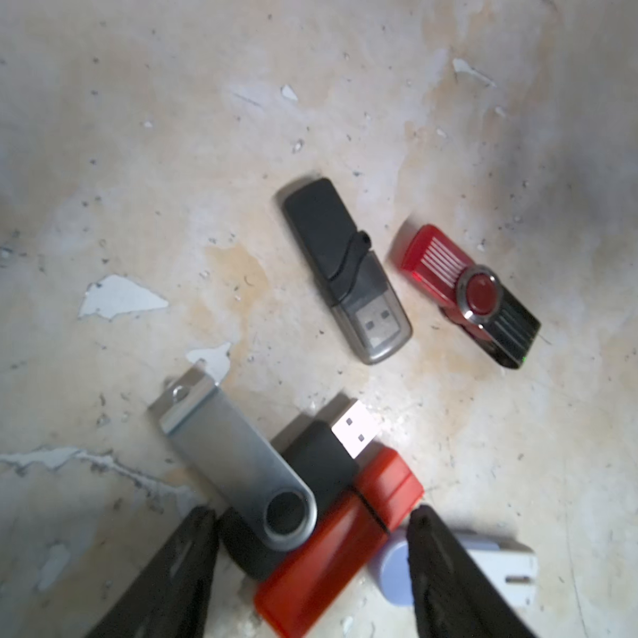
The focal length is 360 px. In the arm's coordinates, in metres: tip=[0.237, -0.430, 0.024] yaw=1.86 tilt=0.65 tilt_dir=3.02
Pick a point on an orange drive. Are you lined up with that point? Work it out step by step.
Orange drive: pixel (338, 546)
Spot straight below the gripper: (321, 520)
Offset right in the image ~ 0.005 m
Offset up in the image ~ -0.007 m
Image right, in the arm's axes = (cos(yaw), sin(yaw)) = (cos(1.86), sin(1.86)) = (-0.285, 0.958)
Image up, in the arm's axes = (-sin(yaw), cos(yaw)) = (-0.958, -0.285)
Move = offset right * image right + offset up * image up = 0.005 * (-0.285, 0.958) + (-0.007) * (-0.958, -0.285) = (0.005, 0.007) m
Goal = tip + move = (0.237, -0.430) + (0.005, 0.007) = (0.242, -0.423) m
Length of the move = sqrt(0.005**2 + 0.007**2) = 0.009 m
Lined up (within 0.02 m)? 0.009 < 0.02, so yes
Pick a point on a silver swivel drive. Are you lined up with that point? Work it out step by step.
Silver swivel drive: pixel (232, 453)
Spot straight below the gripper: (321, 520)
Offset right in the image ~ -0.024 m
Offset up in the image ~ 0.018 m
Image right, in the arm's axes = (cos(yaw), sin(yaw)) = (cos(1.86), sin(1.86)) = (-0.285, 0.958)
Image up, in the arm's axes = (-sin(yaw), cos(yaw)) = (-0.958, -0.285)
Move = offset right * image right + offset up * image up = -0.024 * (-0.285, 0.958) + 0.018 * (-0.958, -0.285) = (-0.010, -0.028) m
Goal = tip + move = (0.237, -0.430) + (-0.010, -0.028) = (0.227, -0.458) m
Length of the move = sqrt((-0.010)**2 + (-0.028)**2) = 0.030 m
Lined up (within 0.02 m)? 0.030 >= 0.02, so no
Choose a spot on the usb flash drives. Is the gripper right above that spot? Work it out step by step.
Usb flash drives: pixel (344, 264)
Spot straight below the gripper: (321, 520)
Offset right in the image ~ 0.007 m
Offset up in the image ~ 0.067 m
Image right, in the arm's axes = (cos(yaw), sin(yaw)) = (cos(1.86), sin(1.86)) = (-0.285, 0.958)
Image up, in the arm's axes = (-sin(yaw), cos(yaw)) = (-0.958, -0.285)
Move = offset right * image right + offset up * image up = 0.007 * (-0.285, 0.958) + 0.067 * (-0.958, -0.285) = (-0.066, -0.012) m
Goal = tip + move = (0.237, -0.430) + (-0.066, -0.012) = (0.171, -0.442) m
Length of the move = sqrt((-0.066)**2 + (-0.012)**2) = 0.067 m
Lined up (within 0.02 m)? 0.067 >= 0.02, so no
